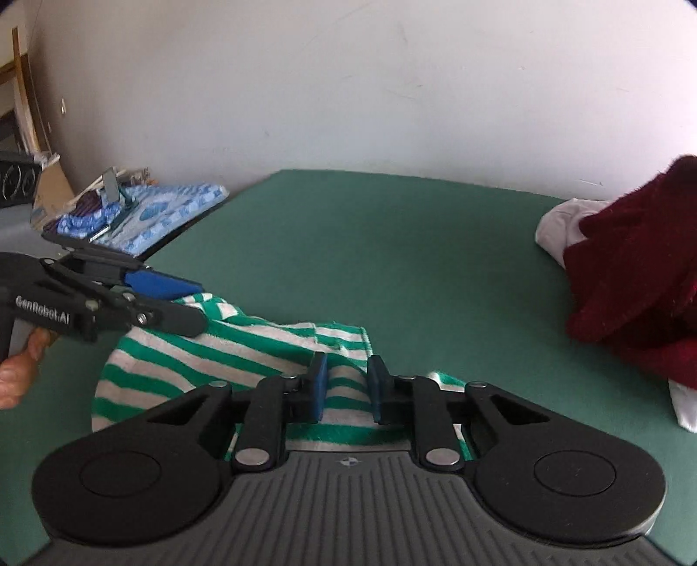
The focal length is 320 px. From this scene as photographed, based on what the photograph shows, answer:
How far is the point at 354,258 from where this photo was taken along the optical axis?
337 millimetres

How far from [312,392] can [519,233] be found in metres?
0.32

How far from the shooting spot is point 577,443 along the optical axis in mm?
53

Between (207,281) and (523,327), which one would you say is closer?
(523,327)

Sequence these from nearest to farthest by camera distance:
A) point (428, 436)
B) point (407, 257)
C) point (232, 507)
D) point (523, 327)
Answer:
point (232, 507)
point (428, 436)
point (523, 327)
point (407, 257)

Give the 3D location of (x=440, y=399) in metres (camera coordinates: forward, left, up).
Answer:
(0.085, -0.024, -0.029)

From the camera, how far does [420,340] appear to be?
0.24 metres

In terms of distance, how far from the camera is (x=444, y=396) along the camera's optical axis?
0.09m

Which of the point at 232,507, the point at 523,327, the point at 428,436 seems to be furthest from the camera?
the point at 523,327

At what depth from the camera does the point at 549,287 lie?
0.829 ft

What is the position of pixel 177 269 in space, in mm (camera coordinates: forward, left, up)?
(394, 239, 33)

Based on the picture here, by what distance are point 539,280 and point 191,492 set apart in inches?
11.72

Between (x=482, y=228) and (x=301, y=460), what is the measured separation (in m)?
0.34

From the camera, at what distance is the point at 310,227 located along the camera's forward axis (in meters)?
0.41

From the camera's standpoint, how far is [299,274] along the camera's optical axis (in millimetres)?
332

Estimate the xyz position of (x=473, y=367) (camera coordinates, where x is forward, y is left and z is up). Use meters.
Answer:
(0.210, -0.083, -0.051)

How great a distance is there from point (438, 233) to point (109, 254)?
0.32 meters

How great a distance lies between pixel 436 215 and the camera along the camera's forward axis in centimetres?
38.1

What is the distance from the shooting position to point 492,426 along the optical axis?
67 mm

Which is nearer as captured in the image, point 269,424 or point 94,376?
point 269,424

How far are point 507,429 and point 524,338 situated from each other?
17.9 centimetres

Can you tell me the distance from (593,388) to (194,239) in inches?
20.41

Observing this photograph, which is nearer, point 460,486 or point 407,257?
point 460,486
